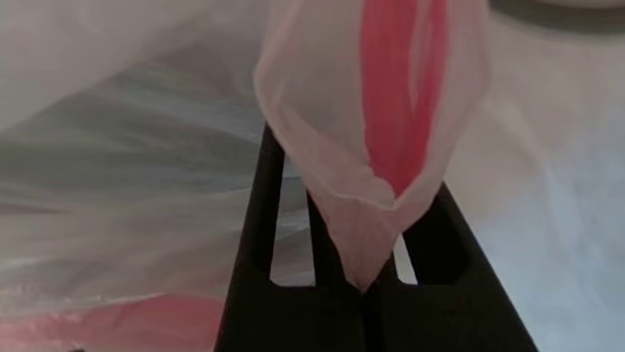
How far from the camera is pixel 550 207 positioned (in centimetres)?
55.4

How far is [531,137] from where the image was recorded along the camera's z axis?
1.647 ft

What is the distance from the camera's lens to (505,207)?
560 millimetres

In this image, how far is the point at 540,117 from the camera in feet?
1.591

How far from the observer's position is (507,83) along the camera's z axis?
0.463 metres

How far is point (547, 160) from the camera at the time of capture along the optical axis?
517 millimetres

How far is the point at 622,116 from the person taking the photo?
1.570 feet
